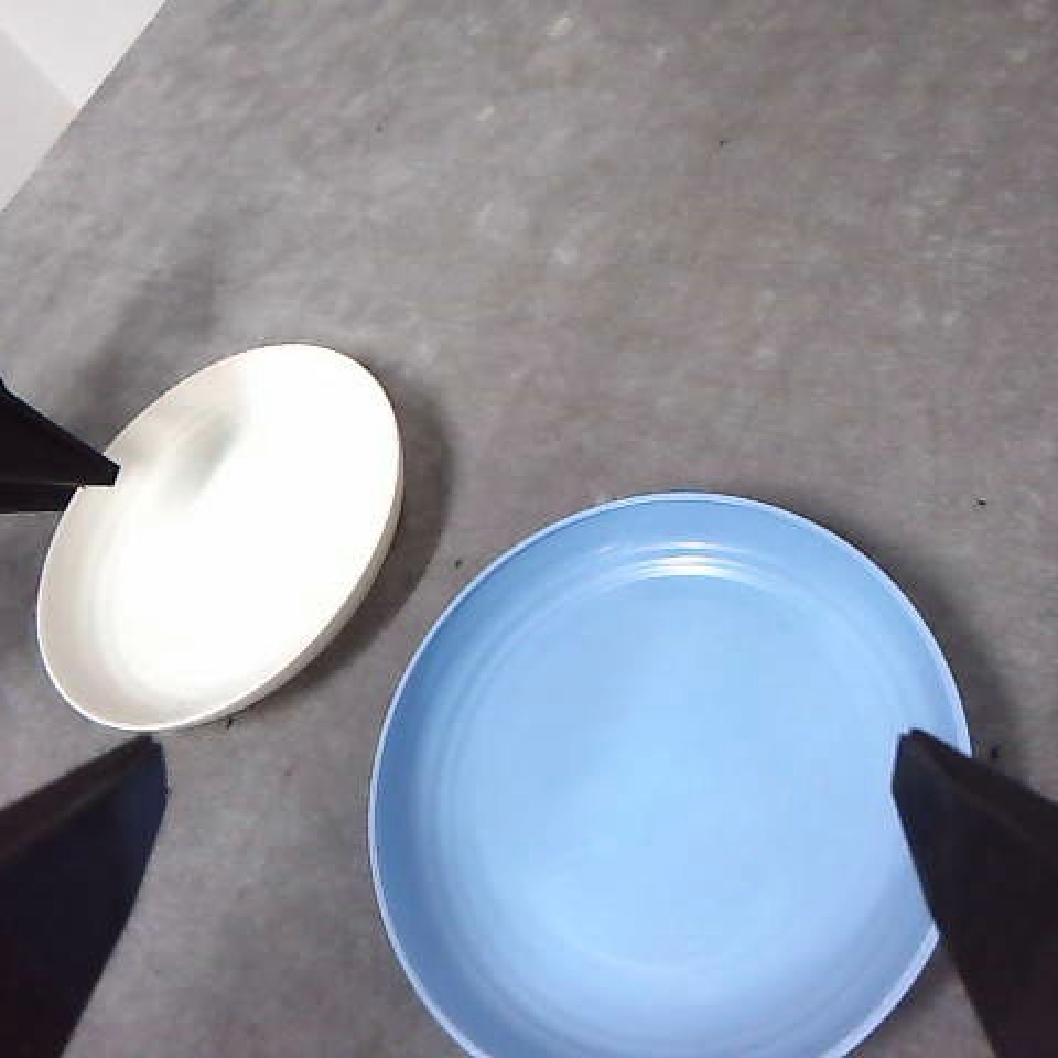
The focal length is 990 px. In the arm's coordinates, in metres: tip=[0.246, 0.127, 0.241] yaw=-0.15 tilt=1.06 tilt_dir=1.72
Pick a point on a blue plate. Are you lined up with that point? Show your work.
Blue plate: pixel (640, 854)
Spot straight below the gripper: (853, 1019)
Offset right in the picture ≈ -0.061 m
Offset up in the picture ≈ 0.055 m
Picture right, in the arm's axes = (cos(yaw), sin(yaw)) = (cos(-0.15), sin(-0.15)) = (0.989, -0.149)
Picture up, in the arm's axes = (-sin(yaw), cos(yaw)) = (0.149, 0.989)
Move = offset right × picture right + offset up × picture up = -0.061 × (0.989, -0.149) + 0.055 × (0.149, 0.989) = (-0.052, 0.063) m
Target = tip + move = (0.246, 0.127) + (-0.052, 0.063) = (0.194, 0.190) m
Length of the move = √((-0.052)² + 0.063²) = 0.082 m
Lined up (within 0.02 m)? 0.082 ≥ 0.02, so no
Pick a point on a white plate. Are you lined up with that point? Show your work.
White plate: pixel (199, 578)
Spot straight below the gripper: (853, 1019)
Offset right in the picture ≈ -0.267 m
Offset up in the picture ≈ 0.203 m
Picture right, in the arm's axes = (cos(yaw), sin(yaw)) = (cos(-0.15), sin(-0.15)) = (0.989, -0.149)
Picture up, in the arm's axes = (-sin(yaw), cos(yaw)) = (0.149, 0.989)
Move = offset right × picture right + offset up × picture up = -0.267 × (0.989, -0.149) + 0.203 × (0.149, 0.989) = (-0.234, 0.241) m
Target = tip + move = (0.246, 0.127) + (-0.234, 0.241) = (0.012, 0.368) m
Length of the move = √((-0.234)² + 0.241²) = 0.336 m
Lined up (within 0.02 m)? 0.336 ≥ 0.02, so no
